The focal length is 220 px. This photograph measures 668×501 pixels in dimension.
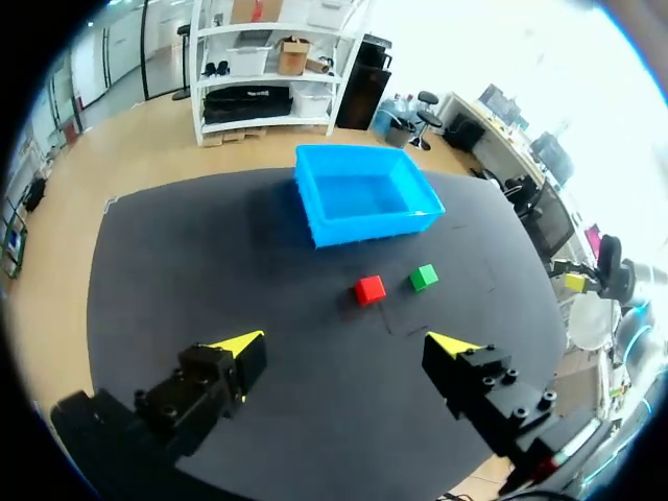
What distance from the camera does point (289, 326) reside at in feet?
0.868

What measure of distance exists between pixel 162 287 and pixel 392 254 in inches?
14.38

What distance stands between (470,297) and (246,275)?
0.387 metres

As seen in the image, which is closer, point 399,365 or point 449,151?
point 399,365

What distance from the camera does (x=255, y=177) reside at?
1.204 ft

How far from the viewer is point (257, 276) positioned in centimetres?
28.4

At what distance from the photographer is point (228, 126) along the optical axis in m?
1.300

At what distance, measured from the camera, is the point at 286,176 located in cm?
38.6

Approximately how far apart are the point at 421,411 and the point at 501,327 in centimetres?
25.4

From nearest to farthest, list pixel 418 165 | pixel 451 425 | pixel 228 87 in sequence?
pixel 451 425 → pixel 228 87 → pixel 418 165

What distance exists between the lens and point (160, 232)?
261 millimetres

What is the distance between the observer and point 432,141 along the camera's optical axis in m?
2.303

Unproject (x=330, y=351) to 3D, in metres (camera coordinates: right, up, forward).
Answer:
(-0.017, -0.122, 0.262)

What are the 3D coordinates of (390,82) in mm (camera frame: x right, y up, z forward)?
(468, 1716, 1654)

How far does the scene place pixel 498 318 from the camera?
360 mm

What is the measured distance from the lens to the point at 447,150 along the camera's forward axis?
2299 mm

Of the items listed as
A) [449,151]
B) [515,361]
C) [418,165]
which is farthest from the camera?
[449,151]

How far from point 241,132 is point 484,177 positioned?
6.769 ft

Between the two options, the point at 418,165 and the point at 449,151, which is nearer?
the point at 418,165

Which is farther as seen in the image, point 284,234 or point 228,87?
point 228,87

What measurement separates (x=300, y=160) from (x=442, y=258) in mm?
307

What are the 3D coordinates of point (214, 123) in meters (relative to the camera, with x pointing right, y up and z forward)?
(-1.003, 1.021, 1.259)

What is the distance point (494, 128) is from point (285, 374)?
2.627 m
